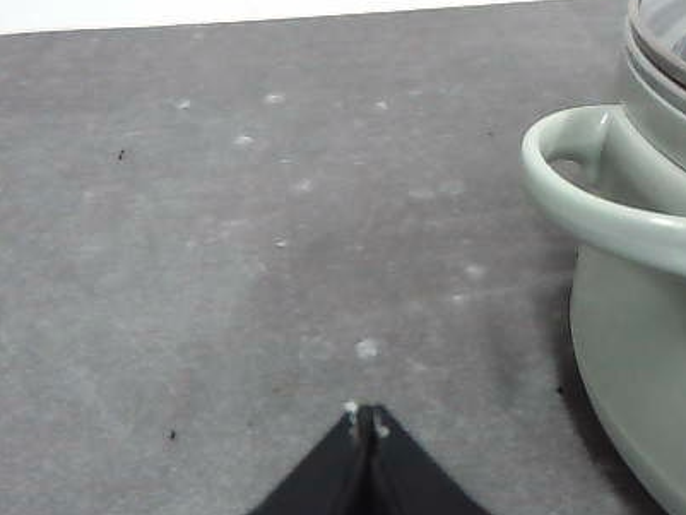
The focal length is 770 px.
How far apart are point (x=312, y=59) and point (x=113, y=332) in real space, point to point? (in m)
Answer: About 0.357 m
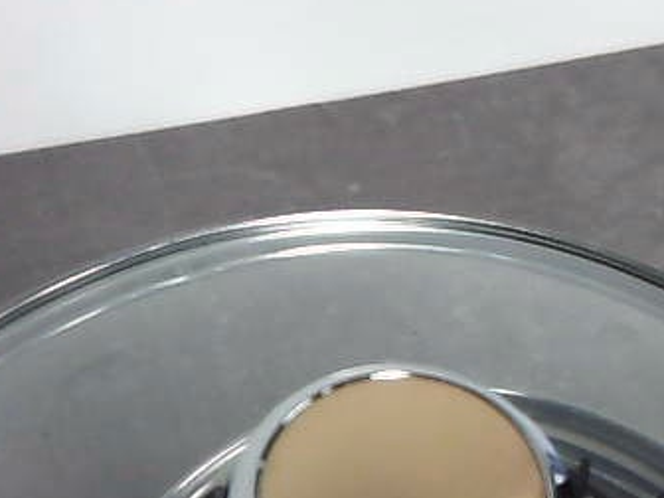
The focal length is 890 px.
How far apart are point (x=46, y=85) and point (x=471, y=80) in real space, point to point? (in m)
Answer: About 0.377 m
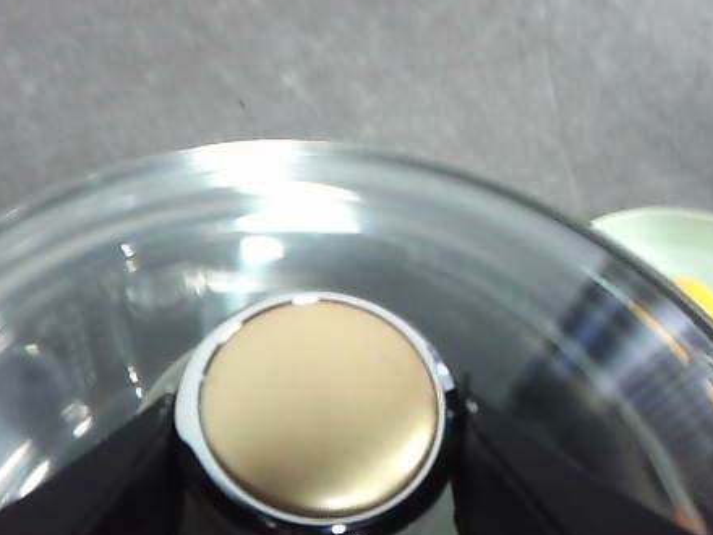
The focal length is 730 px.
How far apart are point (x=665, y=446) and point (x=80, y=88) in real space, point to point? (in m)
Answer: About 0.369 m
